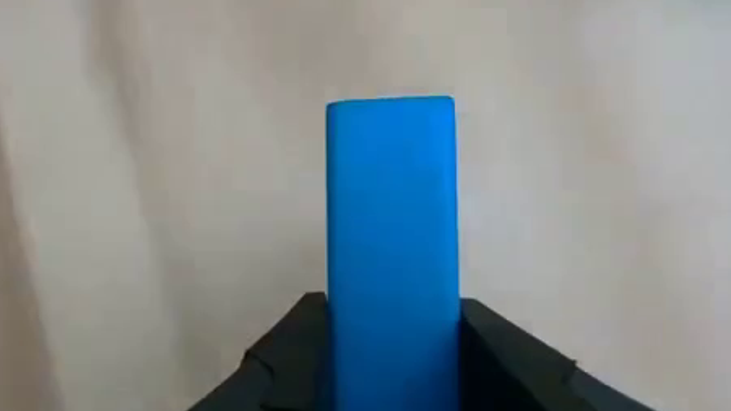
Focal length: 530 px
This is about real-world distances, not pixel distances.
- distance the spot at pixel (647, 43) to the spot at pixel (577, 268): 10.0 centimetres
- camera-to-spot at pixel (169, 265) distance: 17.4 centimetres
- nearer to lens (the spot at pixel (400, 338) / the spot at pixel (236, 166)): the spot at pixel (400, 338)
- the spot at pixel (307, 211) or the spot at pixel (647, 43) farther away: the spot at pixel (647, 43)
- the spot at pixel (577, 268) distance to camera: 19.6 centimetres
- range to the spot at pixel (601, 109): 21.0 centimetres
